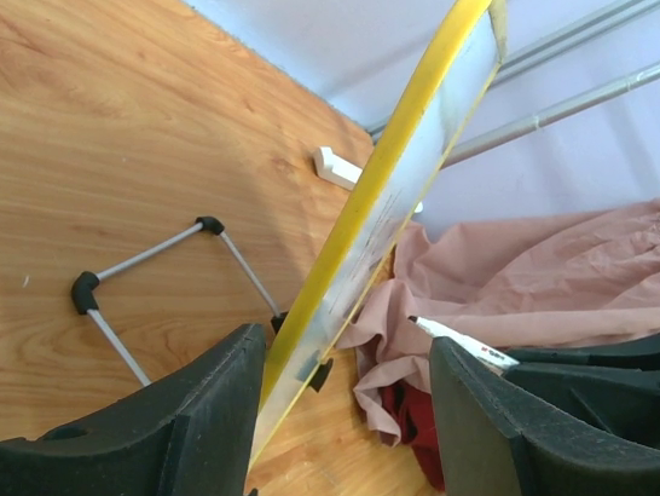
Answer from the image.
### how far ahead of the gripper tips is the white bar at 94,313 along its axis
8.5 centimeters or so.

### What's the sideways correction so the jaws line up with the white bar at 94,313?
From here, 14.1 centimeters to the left.

